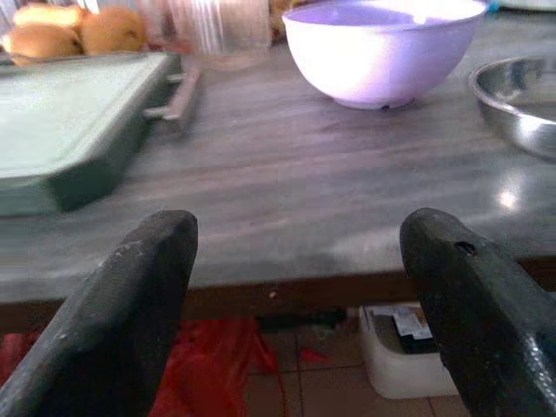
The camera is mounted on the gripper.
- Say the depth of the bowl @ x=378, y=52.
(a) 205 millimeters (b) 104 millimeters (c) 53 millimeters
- a
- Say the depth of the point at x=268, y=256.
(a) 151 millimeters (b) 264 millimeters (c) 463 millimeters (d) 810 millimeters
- a
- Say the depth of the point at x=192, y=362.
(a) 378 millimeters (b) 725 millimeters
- a
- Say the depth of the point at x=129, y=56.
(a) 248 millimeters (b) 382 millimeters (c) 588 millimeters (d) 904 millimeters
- b
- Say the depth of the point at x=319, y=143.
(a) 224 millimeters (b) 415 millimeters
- a
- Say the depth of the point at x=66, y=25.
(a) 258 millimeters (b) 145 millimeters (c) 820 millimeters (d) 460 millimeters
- d
